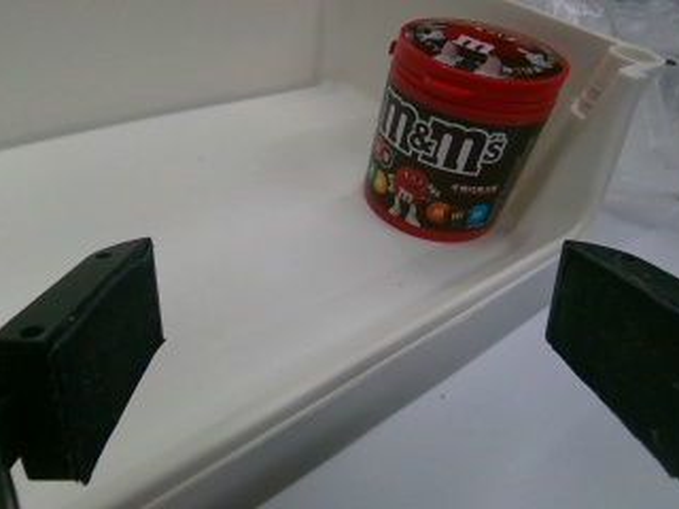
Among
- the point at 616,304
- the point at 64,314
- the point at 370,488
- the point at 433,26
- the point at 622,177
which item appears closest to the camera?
the point at 64,314

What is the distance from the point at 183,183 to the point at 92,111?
0.067 metres

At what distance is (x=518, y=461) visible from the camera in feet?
0.471

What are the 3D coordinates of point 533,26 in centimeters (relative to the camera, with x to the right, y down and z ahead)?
(8.4, -9.9, 20.5)

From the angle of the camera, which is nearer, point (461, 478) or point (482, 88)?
point (461, 478)

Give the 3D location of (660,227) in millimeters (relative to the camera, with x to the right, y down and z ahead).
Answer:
(160, -13, 240)

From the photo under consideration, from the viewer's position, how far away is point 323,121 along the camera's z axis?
0.269 m

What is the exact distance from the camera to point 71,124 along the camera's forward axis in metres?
0.221

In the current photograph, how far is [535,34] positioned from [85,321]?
0.213m

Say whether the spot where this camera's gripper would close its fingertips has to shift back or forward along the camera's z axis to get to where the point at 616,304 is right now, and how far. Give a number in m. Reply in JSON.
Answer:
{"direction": "back", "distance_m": 0.029}

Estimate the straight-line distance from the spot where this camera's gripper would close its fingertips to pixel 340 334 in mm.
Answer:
56

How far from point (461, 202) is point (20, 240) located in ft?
0.578

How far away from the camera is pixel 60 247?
0.564 feet

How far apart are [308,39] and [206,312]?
20.0cm

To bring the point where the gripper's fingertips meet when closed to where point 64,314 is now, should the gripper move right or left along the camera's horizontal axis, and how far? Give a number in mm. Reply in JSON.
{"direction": "left", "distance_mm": 42}

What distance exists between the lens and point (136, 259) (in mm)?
85

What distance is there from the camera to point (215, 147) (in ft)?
0.774

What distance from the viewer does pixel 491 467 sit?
0.141 metres

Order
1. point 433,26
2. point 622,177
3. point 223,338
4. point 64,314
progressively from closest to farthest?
1. point 64,314
2. point 223,338
3. point 433,26
4. point 622,177

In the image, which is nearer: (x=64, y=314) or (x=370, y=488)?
(x=64, y=314)

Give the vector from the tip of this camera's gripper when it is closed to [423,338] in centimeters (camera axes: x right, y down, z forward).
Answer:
(2.3, 1.7, 2.5)

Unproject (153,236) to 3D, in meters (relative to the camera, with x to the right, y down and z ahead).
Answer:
(-0.077, -0.007, 0.185)

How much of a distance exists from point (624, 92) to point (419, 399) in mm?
125

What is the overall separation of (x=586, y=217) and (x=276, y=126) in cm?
16.1

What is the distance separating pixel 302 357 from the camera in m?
0.156

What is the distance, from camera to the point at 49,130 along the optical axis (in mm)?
217

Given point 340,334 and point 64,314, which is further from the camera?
point 340,334
